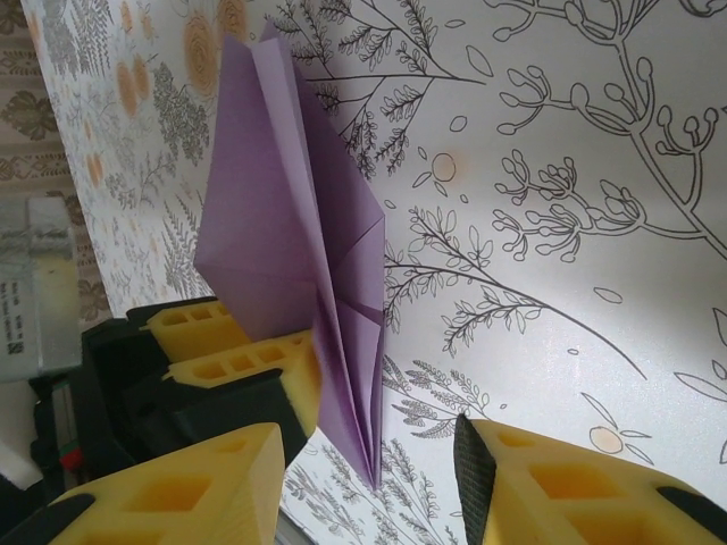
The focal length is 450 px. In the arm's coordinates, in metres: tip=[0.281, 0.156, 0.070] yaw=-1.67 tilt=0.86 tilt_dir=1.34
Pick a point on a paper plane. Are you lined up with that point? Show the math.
Paper plane: at (283, 228)
Going straight down, the gripper lands at: (526, 344)
Offset right in the picture ≈ -0.089 m
Offset up in the picture ≈ 0.025 m
Picture right, in the arm's axes = (cos(yaw), sin(yaw)) = (cos(-1.67), sin(-1.67)) = (-0.099, -0.995)
Picture up, in the arm's axes = (-sin(yaw), cos(yaw)) = (0.995, -0.099)
Move = offset right · picture right + offset up · picture up = -0.089 · (-0.099, -0.995) + 0.025 · (0.995, -0.099) = (0.034, 0.086) m
New position = tip + move = (0.281, 0.156) + (0.034, 0.086) = (0.315, 0.242) m
Length of the move = √(0.034² + 0.086²) = 0.092 m
Lined up (within 0.02 m)? 0.092 ≥ 0.02, so no
